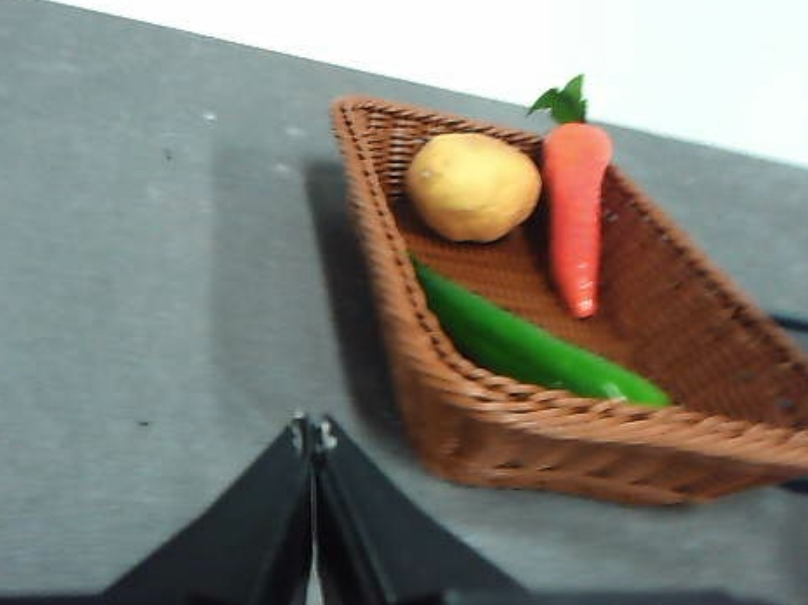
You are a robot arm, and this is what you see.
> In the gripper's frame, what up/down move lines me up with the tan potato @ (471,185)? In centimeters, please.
The gripper's vertical error to the tan potato @ (471,185), expressed in its own frame, is 3.0 cm down.
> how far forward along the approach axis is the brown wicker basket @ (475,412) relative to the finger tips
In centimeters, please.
It's 11.5 cm.
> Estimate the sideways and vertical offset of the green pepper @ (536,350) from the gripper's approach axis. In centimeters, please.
The alignment correction needed for the green pepper @ (536,350) in the gripper frame is 9.6 cm to the right and 7.4 cm down.
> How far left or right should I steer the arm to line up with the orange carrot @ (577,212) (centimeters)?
15.4 cm to the right.
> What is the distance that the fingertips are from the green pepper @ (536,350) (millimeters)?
About 228 mm from the green pepper @ (536,350).
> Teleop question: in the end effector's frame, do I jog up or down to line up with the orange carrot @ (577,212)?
For pointing at the orange carrot @ (577,212), the required vertical shift in the tool frame is down.
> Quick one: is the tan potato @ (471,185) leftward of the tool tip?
no
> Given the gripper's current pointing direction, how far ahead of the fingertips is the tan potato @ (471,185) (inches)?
I'd say 12.3 in.
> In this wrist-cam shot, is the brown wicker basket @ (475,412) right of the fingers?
yes
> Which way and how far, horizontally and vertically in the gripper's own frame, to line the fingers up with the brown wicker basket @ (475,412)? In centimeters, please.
Go 5.4 cm to the right and 6.0 cm down.
